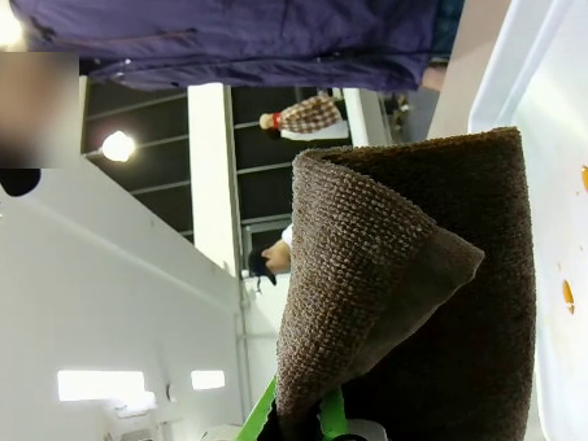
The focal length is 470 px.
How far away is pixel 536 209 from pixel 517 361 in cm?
30.6

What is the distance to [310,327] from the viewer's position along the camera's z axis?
11.2cm

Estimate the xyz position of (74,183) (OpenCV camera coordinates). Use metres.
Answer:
(-1.417, -0.256, 2.848)

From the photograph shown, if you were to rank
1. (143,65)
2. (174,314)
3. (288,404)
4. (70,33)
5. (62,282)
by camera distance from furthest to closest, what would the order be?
(174,314) → (62,282) → (143,65) → (70,33) → (288,404)

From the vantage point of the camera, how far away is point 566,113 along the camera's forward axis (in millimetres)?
304

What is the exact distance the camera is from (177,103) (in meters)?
6.16

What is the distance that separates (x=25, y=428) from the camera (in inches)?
74.56

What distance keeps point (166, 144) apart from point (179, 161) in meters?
0.30

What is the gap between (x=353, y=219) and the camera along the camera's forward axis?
10.9cm

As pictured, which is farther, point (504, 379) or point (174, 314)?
point (174, 314)

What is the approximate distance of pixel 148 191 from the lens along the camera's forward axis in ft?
19.27

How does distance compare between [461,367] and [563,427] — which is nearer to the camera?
[461,367]

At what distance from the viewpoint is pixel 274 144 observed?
642.2cm

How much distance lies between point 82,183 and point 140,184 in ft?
9.64

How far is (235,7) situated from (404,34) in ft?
0.83

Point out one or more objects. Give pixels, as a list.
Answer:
- brown cloth (438, 310)

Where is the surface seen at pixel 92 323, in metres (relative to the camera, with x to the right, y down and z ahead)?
(-1.269, 0.638, 2.757)

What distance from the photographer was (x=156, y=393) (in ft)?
11.08
